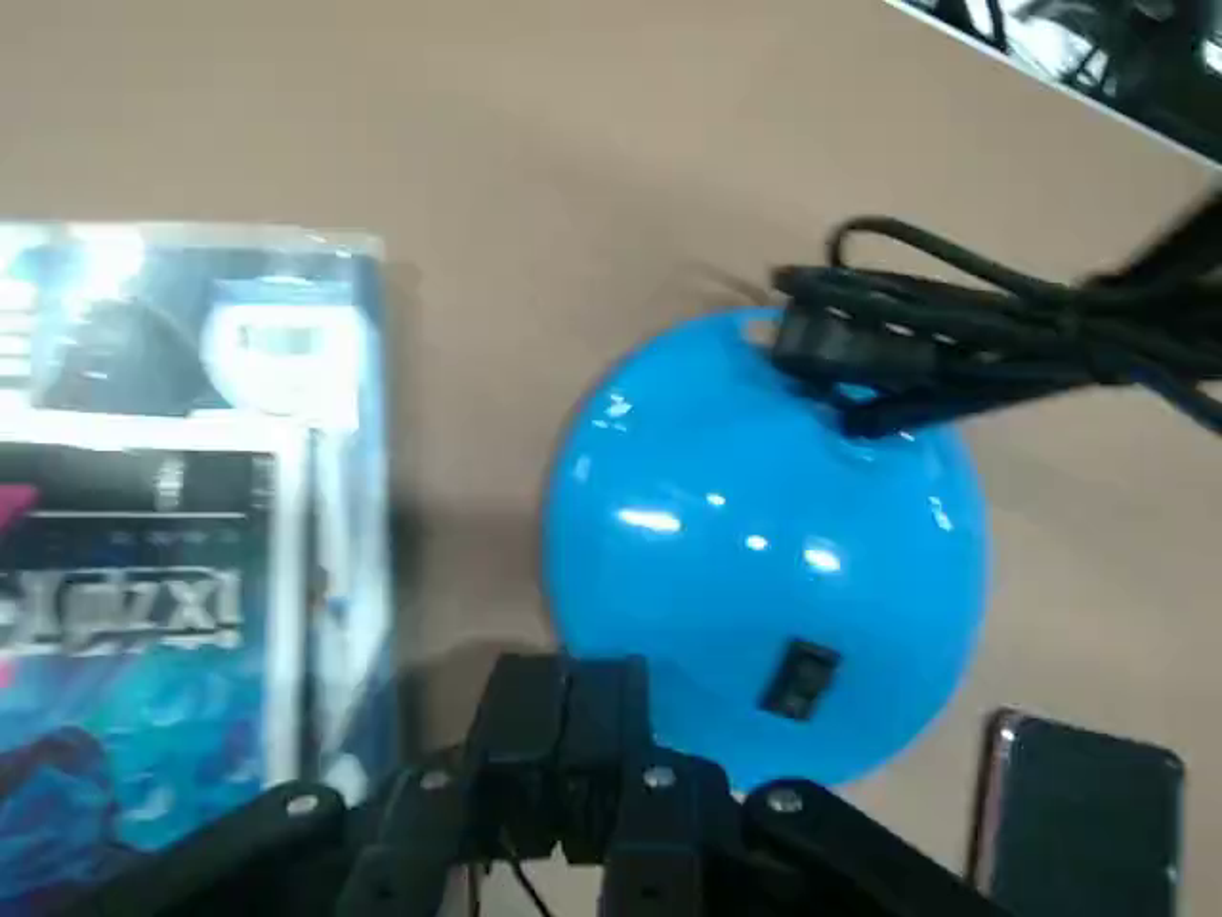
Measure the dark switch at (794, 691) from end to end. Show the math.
Actual span ≈ 2.0 cm
Edge pixels: (781, 717), (819, 646)
Span in the image = √((819 − 781)² + (717 − 646)²) = 81 px
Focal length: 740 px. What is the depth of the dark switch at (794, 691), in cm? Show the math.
Depth = focal length × actual span / span in the image = 740 × 2.0 / 81 = 18.3 cm
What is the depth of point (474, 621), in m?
0.192
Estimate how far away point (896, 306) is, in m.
0.154
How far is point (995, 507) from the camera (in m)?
0.243
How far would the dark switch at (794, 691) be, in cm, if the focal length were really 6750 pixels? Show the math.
Depth = focal length × actual span / span in the image = 6750 × 2.0 / 81 = 166.7 cm
